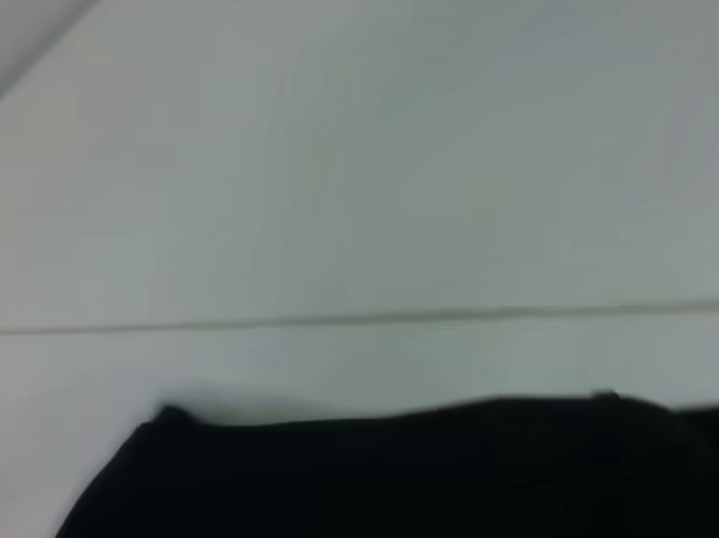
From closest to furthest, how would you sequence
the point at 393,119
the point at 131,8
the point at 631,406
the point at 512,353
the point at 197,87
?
the point at 631,406, the point at 512,353, the point at 393,119, the point at 197,87, the point at 131,8

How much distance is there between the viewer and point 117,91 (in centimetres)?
82.7

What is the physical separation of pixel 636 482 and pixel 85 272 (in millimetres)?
385

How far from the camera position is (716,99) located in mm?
469

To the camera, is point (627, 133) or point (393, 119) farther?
point (393, 119)

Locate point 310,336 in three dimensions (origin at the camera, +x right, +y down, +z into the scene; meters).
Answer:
(-0.021, 0.029, 0.479)

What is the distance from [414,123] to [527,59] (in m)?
0.065

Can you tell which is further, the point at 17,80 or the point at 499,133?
the point at 17,80

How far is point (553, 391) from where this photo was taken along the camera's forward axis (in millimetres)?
385

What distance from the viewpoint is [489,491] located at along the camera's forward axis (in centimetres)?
34.6

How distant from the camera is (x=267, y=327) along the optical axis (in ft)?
1.642

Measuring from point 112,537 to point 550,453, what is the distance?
0.165 meters

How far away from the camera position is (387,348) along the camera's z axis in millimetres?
448

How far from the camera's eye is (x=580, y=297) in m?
0.415

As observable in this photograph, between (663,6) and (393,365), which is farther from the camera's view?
(663,6)

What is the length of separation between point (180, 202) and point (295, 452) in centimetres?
26.5

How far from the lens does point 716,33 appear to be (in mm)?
507

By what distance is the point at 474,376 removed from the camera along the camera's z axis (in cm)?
41.0

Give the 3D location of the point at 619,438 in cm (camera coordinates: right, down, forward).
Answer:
(7.7, 5.0, 33.7)

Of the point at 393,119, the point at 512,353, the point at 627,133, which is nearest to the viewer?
the point at 512,353

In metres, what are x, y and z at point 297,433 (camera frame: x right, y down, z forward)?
(-0.023, 0.060, 0.420)

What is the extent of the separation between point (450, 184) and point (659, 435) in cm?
21.0
